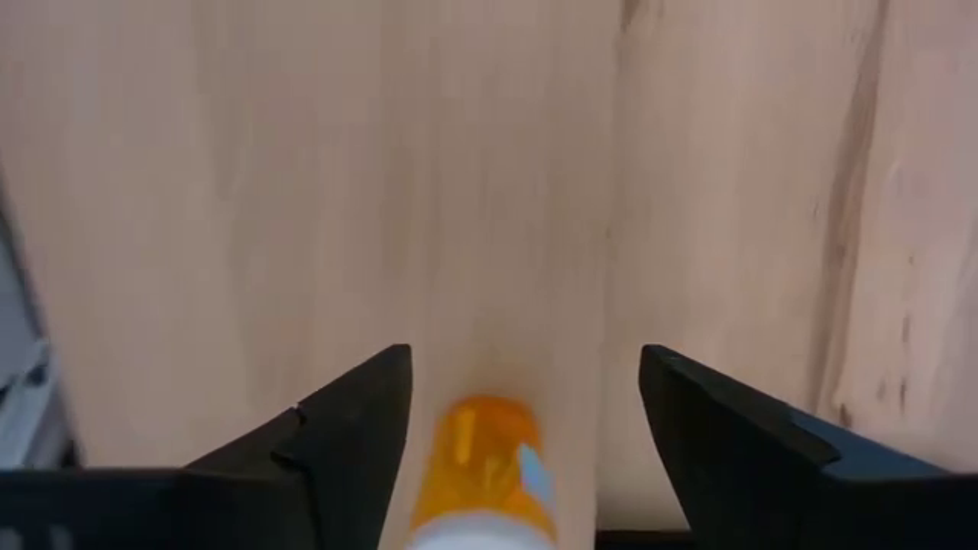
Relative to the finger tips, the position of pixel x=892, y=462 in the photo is lower.
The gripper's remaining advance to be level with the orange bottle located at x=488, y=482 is 0.6 cm.
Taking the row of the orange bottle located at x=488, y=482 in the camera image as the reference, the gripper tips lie above it.
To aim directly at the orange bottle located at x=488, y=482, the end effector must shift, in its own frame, down.
